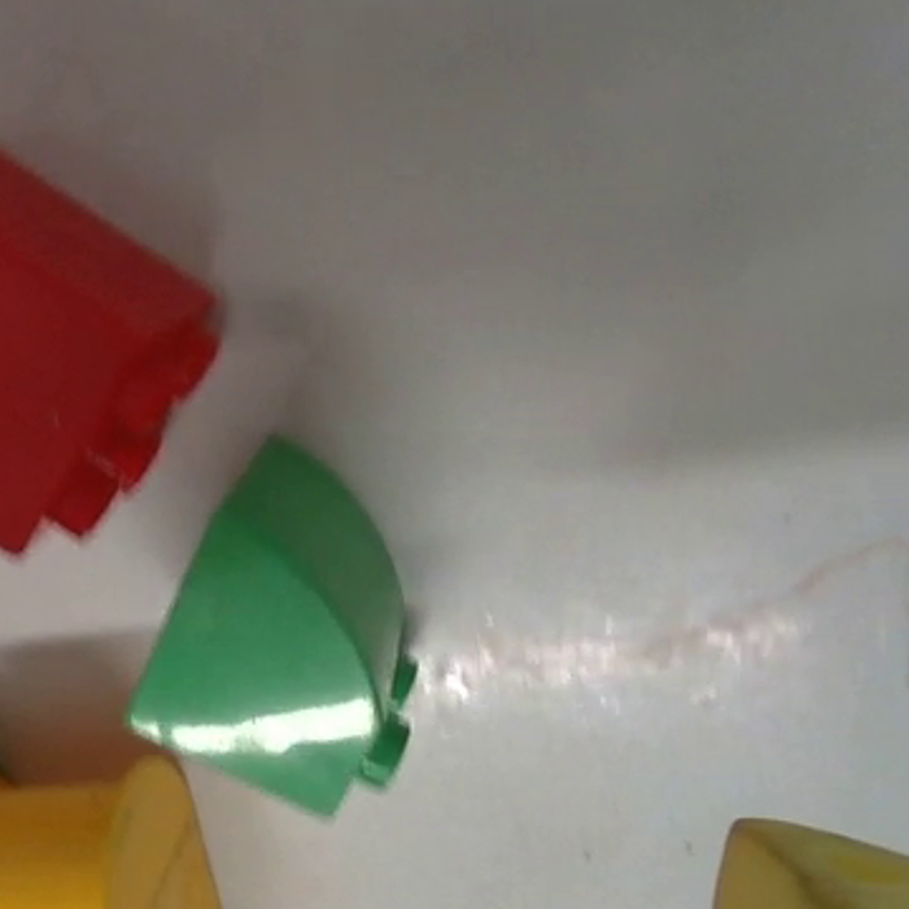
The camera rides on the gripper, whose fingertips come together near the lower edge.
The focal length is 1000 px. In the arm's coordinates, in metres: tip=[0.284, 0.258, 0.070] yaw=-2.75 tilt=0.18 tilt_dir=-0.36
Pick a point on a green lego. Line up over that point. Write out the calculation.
Green lego: at (279, 677)
Where the gripper would land: (380, 730)
Error right in the picture ≈ -0.013 m
Error up in the picture ≈ 0.006 m
Picture right, in the arm's axes = (cos(yaw), sin(yaw)) = (cos(-2.75), sin(-2.75)) = (-0.924, -0.382)
Picture up, in the arm's axes = (-sin(yaw), cos(yaw)) = (0.382, -0.924)
Move = error right * picture right + error up * picture up = -0.013 * (-0.924, -0.382) + 0.006 * (0.382, -0.924) = (0.014, -0.001) m
New position = tip + move = (0.284, 0.258) + (0.014, -0.001) = (0.298, 0.257) m
Distance to move = sqrt(0.014^2 + (-0.001)^2) = 0.014 m
Lined up already (within 0.02 m)? 0.014 < 0.02, so yes
